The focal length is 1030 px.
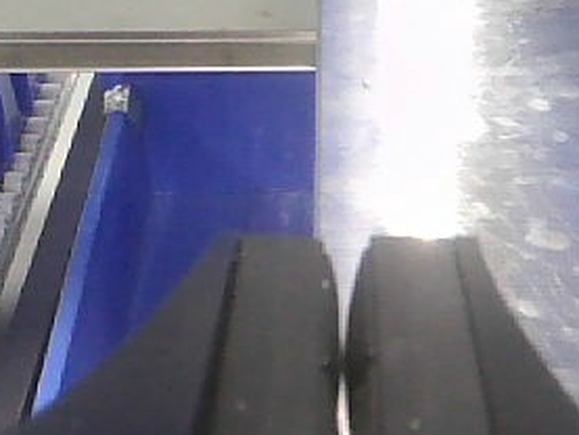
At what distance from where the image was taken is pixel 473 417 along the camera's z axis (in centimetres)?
9.0

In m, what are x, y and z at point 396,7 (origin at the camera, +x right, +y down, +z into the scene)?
(0.051, -0.099, 0.480)

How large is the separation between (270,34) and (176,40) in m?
0.06

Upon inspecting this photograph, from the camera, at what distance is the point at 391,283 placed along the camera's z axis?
11.1cm

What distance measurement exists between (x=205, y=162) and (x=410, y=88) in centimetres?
74.7

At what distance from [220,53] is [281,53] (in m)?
0.04

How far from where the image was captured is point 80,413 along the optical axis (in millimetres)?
86

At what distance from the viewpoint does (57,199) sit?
1.25 m

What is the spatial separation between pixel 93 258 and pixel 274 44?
368 mm

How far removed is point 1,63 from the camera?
2.147 ft

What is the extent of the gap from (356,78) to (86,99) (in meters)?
0.96

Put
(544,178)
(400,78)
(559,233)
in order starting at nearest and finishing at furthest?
(559,233)
(544,178)
(400,78)

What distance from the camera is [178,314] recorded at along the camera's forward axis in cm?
10.3

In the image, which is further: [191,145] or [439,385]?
[191,145]

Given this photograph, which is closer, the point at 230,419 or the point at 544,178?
the point at 230,419

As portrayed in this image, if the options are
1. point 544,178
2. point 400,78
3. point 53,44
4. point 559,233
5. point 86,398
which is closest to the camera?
point 86,398

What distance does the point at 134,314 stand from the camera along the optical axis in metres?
1.06

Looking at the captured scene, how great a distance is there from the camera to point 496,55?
441mm

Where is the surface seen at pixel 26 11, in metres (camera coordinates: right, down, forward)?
(-0.160, -0.125, 0.624)

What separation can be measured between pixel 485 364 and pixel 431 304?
0.01 m

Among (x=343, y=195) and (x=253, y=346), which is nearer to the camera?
(x=253, y=346)

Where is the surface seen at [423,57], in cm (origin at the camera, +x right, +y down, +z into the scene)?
(5.8, -6.9, 44.1)

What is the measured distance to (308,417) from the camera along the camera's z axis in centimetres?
9.1
